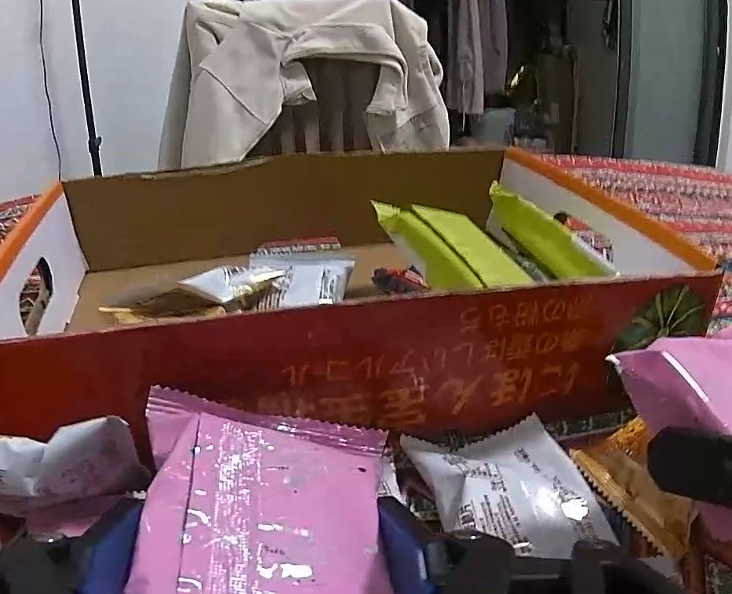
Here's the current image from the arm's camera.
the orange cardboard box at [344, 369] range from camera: 0.20 m
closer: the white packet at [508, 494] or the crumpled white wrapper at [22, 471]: The crumpled white wrapper
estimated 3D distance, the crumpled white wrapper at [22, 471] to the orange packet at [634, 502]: 0.21 m
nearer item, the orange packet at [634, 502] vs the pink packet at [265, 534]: The pink packet
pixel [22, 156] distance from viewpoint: 1.33 m
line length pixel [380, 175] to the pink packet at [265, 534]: 0.31 m
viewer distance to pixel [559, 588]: 0.09 m
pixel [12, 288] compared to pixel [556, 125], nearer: Pixel [12, 288]
